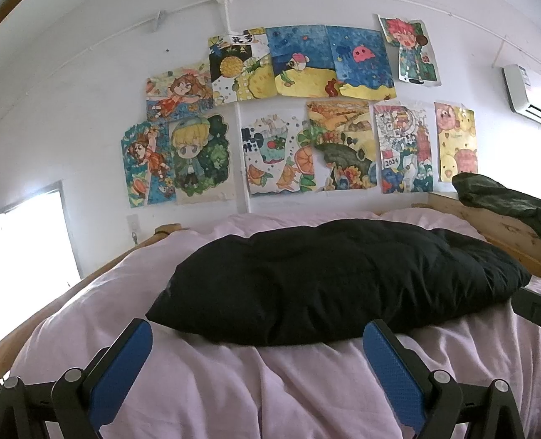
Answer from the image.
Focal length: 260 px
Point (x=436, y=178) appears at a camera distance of 93.9 centimeters.
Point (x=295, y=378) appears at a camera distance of 20.9 centimeters.
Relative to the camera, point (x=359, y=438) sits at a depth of 14.1 centimeters.
